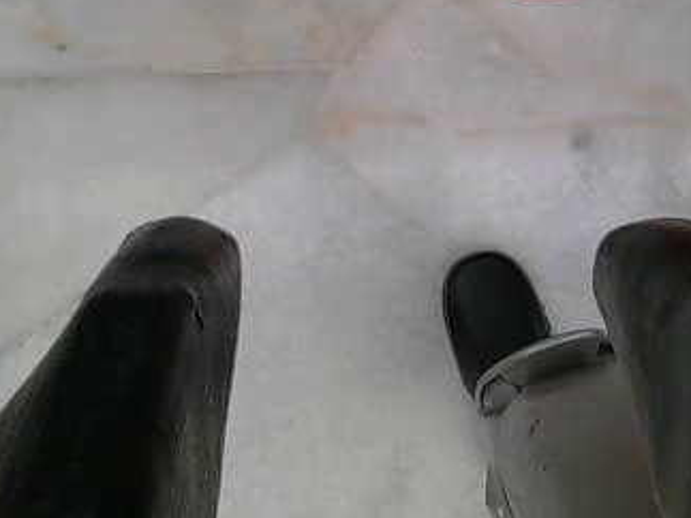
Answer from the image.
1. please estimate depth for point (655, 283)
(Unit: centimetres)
8.7 cm
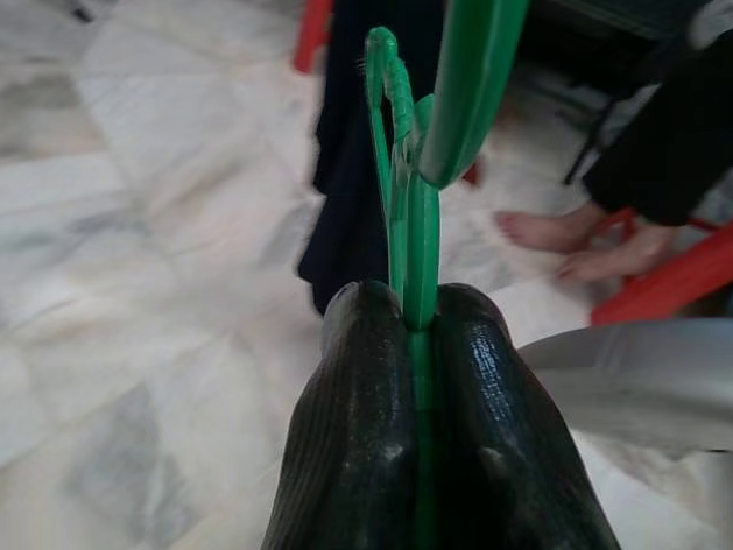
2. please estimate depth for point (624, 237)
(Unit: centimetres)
102.9 cm
